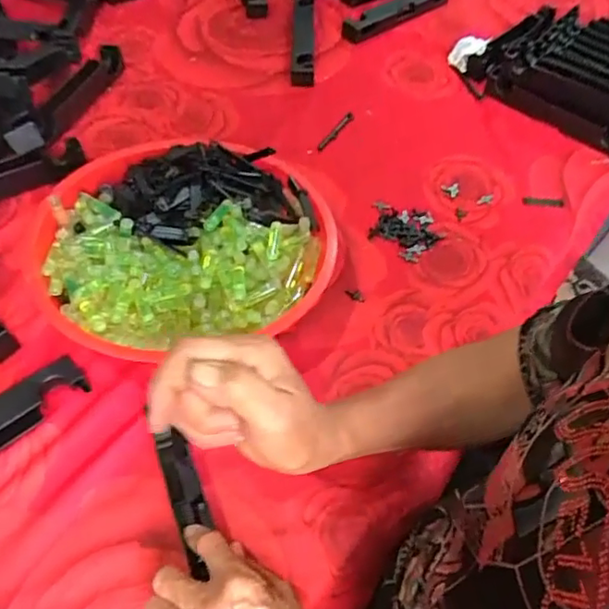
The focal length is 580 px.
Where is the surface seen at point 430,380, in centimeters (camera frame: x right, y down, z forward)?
(8.7, 5.2, 39.2)

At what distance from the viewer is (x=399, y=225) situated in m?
0.623

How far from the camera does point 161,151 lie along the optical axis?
57.4cm

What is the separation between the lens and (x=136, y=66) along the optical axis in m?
0.799

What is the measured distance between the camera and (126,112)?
2.387 ft

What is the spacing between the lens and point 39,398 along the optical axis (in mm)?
461

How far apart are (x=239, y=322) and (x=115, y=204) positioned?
167 millimetres

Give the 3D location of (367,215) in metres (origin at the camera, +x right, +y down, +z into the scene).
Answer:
(0.069, -0.096, 0.629)

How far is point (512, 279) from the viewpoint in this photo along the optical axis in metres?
0.586

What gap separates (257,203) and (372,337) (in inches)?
6.36

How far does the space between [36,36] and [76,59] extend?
58mm

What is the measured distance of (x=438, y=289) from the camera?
571 mm

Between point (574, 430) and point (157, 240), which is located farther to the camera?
point (157, 240)

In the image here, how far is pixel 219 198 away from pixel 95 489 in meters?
0.264

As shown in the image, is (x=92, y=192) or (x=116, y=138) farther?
(x=116, y=138)

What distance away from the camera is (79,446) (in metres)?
0.452

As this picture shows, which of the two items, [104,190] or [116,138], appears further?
[116,138]

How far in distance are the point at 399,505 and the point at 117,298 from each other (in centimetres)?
27.8

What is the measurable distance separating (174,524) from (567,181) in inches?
22.53

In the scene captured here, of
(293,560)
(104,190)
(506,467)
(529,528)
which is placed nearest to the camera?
(529,528)

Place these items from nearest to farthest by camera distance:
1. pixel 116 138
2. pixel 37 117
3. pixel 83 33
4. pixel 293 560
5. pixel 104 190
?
pixel 293 560, pixel 104 190, pixel 37 117, pixel 116 138, pixel 83 33

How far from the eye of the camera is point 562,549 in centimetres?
24.6

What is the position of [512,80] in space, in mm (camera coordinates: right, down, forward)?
(265, -284, 740)
